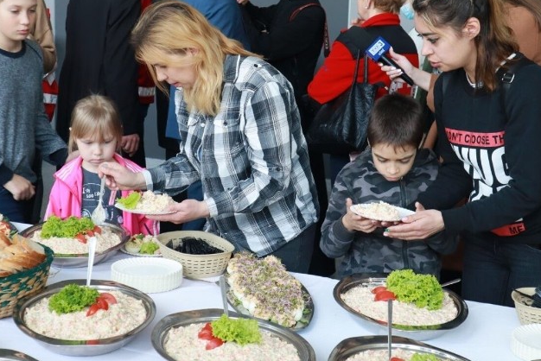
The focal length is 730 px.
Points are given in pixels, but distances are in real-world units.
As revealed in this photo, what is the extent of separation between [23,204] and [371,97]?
1.61 meters

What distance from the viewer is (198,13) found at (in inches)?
91.3

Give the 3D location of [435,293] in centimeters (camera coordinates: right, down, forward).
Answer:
(42, 29, 186)

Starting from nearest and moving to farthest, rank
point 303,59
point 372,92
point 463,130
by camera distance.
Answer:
point 463,130 → point 372,92 → point 303,59

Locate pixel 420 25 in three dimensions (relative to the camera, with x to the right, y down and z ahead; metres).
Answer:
(0.43, -0.45, 2.10)

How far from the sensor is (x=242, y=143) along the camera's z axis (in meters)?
2.38

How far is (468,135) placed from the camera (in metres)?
2.20

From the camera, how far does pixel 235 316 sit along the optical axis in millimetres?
1720

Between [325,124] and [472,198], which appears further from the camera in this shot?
[325,124]

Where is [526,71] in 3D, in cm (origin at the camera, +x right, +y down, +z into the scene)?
(73, -31, 207)

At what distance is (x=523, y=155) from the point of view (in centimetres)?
206

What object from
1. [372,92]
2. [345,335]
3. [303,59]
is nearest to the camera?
[345,335]

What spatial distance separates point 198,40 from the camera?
2242 mm

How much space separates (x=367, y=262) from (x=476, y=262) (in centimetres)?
36

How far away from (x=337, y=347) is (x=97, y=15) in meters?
2.63

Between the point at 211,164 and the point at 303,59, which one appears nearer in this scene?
the point at 211,164

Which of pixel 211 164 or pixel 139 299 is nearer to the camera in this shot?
pixel 139 299

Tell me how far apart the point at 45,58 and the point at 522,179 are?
2607 mm

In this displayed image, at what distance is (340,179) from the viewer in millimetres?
2574

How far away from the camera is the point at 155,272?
6.71 feet

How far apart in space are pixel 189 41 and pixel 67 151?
120 centimetres

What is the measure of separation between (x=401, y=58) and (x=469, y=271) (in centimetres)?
113

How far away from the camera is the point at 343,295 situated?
198 centimetres
